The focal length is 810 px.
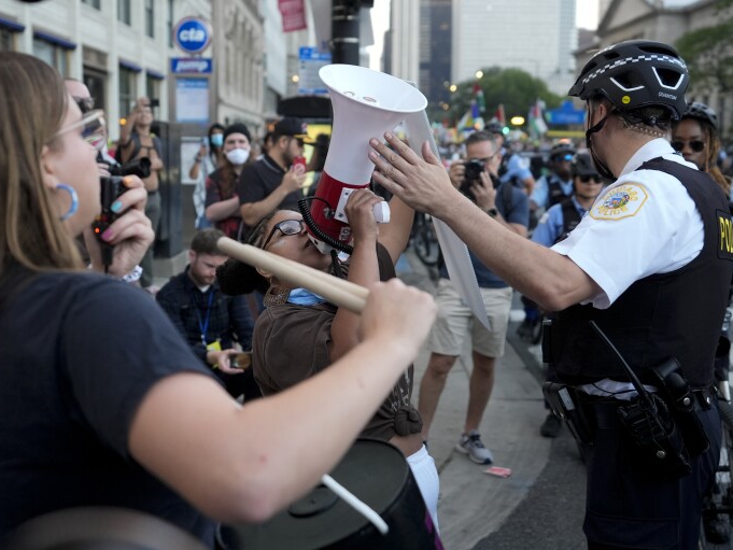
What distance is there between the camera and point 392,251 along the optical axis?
2.90 meters

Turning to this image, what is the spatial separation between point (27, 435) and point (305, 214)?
3.94 feet

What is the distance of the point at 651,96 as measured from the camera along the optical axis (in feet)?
8.25

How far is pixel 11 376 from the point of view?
1296 mm

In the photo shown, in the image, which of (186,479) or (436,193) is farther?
(436,193)

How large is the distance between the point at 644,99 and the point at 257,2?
59.5 metres

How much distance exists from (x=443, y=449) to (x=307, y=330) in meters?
3.22

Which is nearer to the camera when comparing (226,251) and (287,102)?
(226,251)

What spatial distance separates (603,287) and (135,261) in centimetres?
126

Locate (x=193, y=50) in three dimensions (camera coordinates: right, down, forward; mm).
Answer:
(-2998, -3894, 14156)

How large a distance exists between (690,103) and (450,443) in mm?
2640

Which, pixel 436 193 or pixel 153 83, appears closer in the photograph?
pixel 436 193

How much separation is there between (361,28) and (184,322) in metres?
2.89

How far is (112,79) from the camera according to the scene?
2371cm

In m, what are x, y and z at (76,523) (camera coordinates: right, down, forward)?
(-0.43, 0.37, 1.21)

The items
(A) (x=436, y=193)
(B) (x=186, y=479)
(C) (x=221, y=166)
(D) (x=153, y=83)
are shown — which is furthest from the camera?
(D) (x=153, y=83)

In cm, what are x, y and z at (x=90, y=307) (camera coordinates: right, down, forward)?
(-42, 5, 125)

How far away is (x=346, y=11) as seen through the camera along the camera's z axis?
6114 mm

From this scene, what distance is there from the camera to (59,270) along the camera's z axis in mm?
1367

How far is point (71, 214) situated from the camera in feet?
4.72

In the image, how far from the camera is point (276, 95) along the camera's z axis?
7950 cm

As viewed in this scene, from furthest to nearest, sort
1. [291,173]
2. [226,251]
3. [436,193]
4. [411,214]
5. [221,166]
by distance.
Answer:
[221,166] → [291,173] → [411,214] → [436,193] → [226,251]

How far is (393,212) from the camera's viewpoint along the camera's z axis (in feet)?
9.79
